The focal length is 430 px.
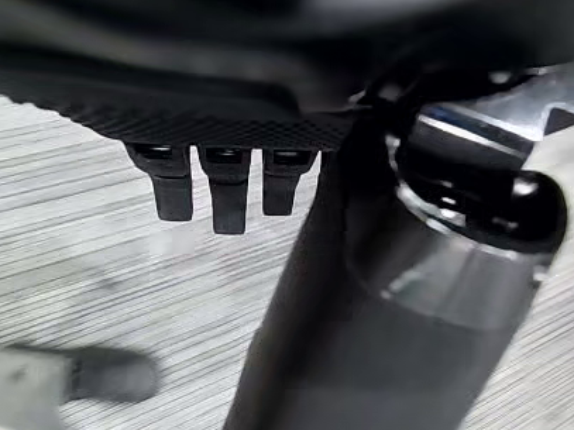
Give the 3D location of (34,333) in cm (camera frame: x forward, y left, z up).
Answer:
(52.2, 31.1, -14.6)

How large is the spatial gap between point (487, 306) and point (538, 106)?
0.03 metres

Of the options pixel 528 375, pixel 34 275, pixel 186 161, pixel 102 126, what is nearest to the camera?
pixel 102 126

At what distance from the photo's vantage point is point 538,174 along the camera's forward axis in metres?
0.07

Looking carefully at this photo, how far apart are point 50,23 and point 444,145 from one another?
5.8 centimetres

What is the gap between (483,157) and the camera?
6.9 cm

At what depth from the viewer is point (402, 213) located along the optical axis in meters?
0.07

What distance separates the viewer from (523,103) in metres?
0.07

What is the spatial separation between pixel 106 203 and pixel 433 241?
1.811 ft

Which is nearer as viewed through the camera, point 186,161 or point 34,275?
point 186,161

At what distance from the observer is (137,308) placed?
0.56 metres

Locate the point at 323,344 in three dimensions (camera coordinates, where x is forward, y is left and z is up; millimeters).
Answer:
(78, -7, -24)

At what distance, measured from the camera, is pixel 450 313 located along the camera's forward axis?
0.208ft

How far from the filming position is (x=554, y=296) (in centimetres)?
77.9

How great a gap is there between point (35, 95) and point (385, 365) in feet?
0.24

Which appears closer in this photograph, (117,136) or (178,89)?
(178,89)

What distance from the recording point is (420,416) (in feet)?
0.23

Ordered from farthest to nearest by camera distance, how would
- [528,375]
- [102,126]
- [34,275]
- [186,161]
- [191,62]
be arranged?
[528,375]
[34,275]
[186,161]
[102,126]
[191,62]

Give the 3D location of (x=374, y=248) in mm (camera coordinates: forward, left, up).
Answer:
(69, -14, -5)

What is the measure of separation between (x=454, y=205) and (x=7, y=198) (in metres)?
0.58

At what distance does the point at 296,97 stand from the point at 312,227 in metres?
0.03

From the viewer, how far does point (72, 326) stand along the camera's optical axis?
0.54 meters

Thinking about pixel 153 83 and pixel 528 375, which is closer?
pixel 153 83
